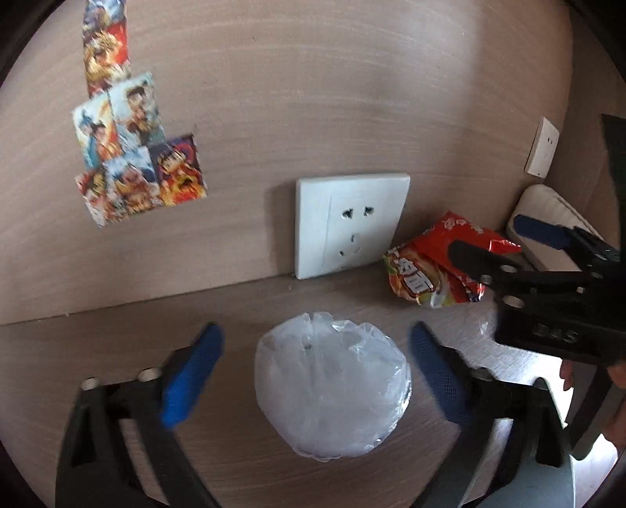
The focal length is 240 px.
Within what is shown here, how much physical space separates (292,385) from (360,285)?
0.118 m

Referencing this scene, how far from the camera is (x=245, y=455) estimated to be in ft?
0.330

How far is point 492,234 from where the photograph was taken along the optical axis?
158 mm

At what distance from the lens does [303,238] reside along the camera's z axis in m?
0.167

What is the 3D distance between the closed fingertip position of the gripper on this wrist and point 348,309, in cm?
5.6

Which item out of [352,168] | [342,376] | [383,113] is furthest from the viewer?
[352,168]

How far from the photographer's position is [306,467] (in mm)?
98

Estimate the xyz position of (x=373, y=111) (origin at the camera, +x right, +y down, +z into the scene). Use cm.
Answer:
(3.8, -9.3, 12.4)

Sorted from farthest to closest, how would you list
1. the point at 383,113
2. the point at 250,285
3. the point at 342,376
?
the point at 250,285, the point at 383,113, the point at 342,376

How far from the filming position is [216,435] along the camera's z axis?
0.107 metres

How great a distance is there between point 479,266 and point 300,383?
0.102m

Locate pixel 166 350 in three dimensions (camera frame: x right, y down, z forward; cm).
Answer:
(-10.3, 6.3, 14.3)

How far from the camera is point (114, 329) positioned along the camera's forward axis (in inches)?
5.74

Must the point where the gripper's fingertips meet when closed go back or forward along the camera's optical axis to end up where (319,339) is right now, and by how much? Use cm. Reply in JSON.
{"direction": "back", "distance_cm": 1.9}

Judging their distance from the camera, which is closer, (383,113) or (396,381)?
(396,381)

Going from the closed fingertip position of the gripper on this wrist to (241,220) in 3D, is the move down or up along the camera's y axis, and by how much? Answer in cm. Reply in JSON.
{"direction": "up", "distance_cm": 6.2}

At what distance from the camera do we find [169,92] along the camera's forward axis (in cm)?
8.3

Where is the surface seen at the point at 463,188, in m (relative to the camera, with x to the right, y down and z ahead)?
(0.146, -0.071, 0.192)

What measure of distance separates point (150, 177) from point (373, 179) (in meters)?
0.140

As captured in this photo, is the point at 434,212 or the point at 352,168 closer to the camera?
the point at 352,168

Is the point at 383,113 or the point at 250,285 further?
the point at 250,285

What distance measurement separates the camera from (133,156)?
9.8cm

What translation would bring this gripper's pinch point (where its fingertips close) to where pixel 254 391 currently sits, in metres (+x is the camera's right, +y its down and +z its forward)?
(-0.034, 0.044, 0.000)

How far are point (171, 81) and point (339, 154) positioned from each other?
10.8 cm

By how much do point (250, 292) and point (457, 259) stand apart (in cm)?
14.8

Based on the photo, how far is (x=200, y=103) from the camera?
9.4cm
